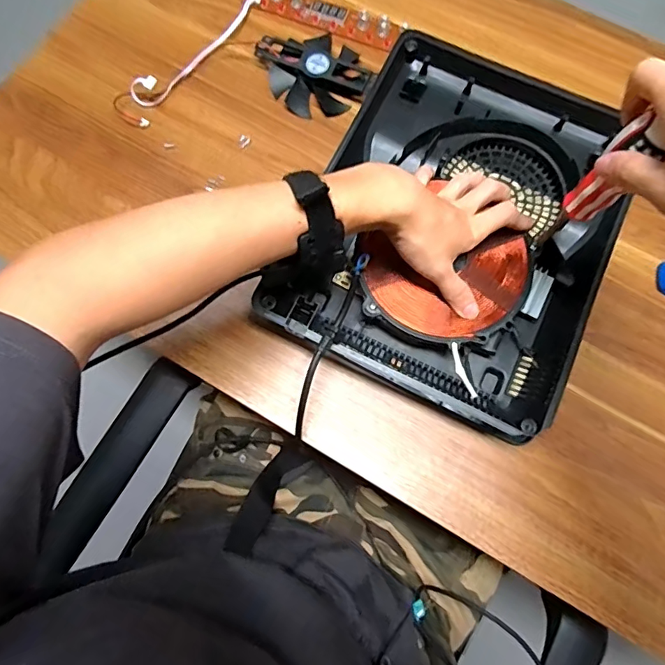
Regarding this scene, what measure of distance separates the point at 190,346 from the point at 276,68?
32.8cm

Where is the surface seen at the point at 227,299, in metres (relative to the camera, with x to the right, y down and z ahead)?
(-0.105, -0.033, 0.485)

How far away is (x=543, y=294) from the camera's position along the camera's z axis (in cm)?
46.6

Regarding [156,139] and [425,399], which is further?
[156,139]

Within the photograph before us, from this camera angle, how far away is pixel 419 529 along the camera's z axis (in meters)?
0.605

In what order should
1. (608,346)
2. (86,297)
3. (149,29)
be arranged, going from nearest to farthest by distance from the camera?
(86,297)
(608,346)
(149,29)

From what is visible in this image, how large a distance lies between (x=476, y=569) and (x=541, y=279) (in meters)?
0.351

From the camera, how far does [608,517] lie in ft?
1.464

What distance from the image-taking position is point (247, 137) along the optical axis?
0.538 m

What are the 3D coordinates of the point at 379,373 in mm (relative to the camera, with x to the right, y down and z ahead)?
(45, 40, 473)

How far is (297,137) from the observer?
0.544 metres

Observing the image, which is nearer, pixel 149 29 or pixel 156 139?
pixel 156 139

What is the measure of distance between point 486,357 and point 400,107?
279 millimetres

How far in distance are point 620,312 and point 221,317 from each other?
395 mm

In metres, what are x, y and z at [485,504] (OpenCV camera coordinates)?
(0.139, 0.156, 0.446)

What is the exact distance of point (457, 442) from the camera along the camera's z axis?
1.505 feet

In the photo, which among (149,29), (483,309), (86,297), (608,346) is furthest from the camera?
(149,29)

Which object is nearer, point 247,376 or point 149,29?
point 247,376

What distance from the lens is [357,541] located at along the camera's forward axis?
0.570 m

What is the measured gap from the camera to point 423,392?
46.9 centimetres

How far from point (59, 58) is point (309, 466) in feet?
1.903

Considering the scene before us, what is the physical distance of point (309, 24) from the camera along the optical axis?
579 millimetres

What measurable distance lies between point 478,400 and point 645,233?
10.33 inches
